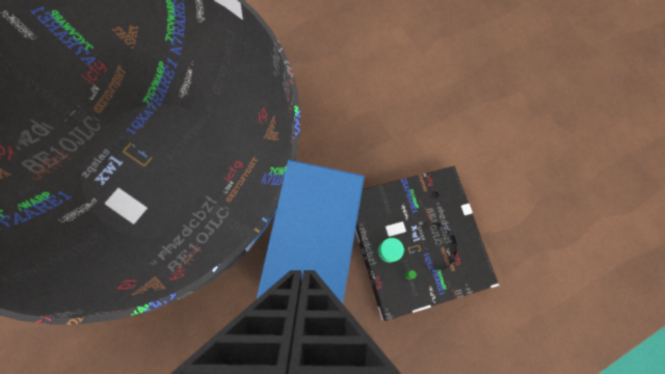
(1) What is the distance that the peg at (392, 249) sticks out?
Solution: Roughly 0.01 meters
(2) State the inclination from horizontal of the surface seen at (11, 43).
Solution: Roughly 76°
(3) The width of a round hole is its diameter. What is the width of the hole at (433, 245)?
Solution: Roughly 0.04 meters
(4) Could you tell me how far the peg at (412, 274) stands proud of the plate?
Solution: Roughly 0.01 meters
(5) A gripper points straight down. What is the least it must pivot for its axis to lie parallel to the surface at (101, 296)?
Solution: Roughly 25°
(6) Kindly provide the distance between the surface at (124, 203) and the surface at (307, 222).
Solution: Roughly 0.21 meters
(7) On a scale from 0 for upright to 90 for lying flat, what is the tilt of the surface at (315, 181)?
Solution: Roughly 90°
